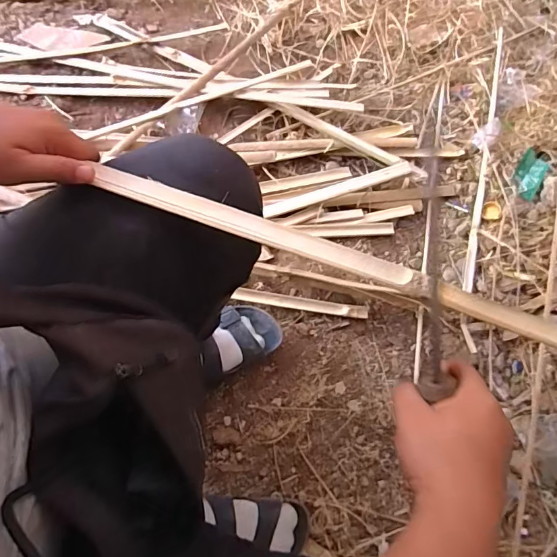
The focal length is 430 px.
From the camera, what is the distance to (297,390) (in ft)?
2.55

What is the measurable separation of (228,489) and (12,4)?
1192 millimetres

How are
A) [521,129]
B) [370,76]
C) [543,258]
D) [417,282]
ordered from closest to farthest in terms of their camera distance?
[417,282] < [543,258] < [521,129] < [370,76]

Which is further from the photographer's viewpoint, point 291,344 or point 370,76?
point 370,76

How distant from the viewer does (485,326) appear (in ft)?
2.67

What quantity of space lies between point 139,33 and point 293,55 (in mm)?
377

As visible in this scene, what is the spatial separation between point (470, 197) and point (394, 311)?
1.032 ft

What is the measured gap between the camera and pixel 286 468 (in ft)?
2.42

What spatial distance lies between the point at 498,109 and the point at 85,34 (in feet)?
3.22

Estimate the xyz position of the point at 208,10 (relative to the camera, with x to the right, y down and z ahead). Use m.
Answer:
(-0.181, -0.698, 1.090)

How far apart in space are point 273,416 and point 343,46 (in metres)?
0.88

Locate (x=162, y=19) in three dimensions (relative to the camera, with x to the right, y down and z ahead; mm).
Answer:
(-292, -661, 1075)

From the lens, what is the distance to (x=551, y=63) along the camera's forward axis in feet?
3.19

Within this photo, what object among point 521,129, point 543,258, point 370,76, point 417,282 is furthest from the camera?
point 370,76

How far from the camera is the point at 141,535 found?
0.36 m

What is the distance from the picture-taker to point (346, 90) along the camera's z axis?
3.288 feet

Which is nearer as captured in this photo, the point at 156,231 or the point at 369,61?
the point at 156,231

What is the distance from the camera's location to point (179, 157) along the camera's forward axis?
43.0cm

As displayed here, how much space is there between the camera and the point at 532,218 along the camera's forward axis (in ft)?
2.84

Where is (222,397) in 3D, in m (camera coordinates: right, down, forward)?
(-0.094, 0.202, 0.762)

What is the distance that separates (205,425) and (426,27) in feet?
3.37

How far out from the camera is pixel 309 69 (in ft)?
3.31
